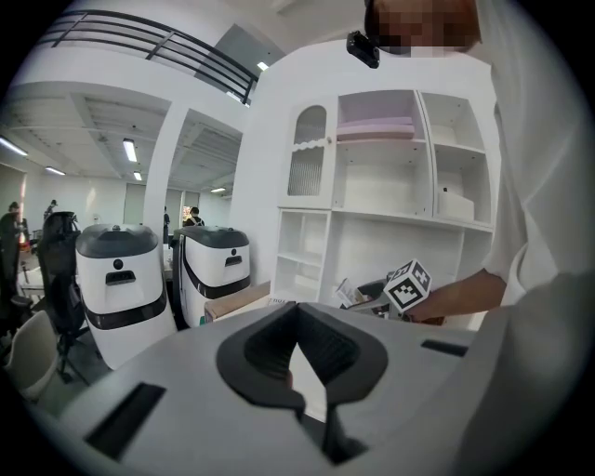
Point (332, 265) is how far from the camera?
Relative to the camera, point (332, 265) sits at a depth of 0.748 meters.

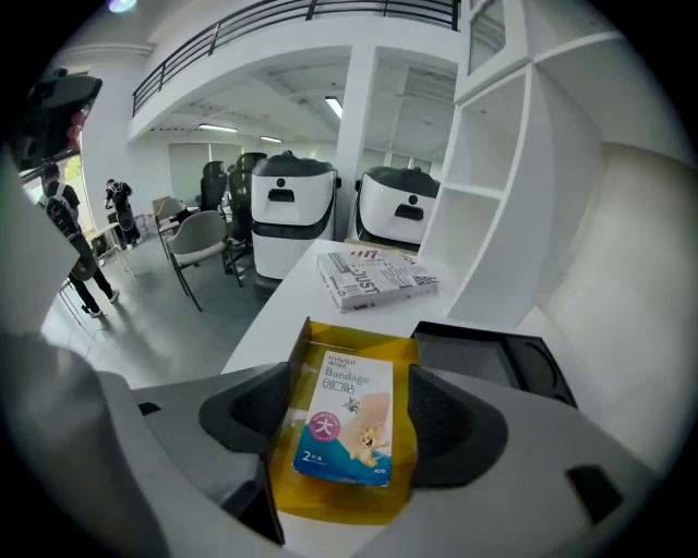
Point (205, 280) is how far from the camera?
Relative to the camera, point (205, 280) sits at a depth of 1.381 meters.

